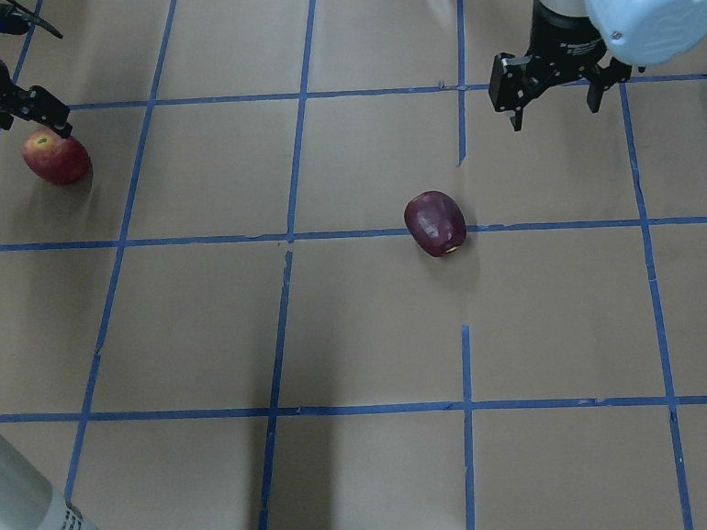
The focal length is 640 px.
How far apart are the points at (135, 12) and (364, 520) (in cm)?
90.4
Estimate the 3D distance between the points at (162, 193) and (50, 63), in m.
0.335
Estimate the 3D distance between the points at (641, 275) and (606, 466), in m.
0.246
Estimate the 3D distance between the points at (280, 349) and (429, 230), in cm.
24.7
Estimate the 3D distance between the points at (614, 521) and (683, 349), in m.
0.224
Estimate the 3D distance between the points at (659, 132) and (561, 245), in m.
0.236
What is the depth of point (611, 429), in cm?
76.7
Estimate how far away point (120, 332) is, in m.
0.849
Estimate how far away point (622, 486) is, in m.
0.740
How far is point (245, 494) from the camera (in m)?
0.756
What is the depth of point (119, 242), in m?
0.906
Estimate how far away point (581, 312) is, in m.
0.828
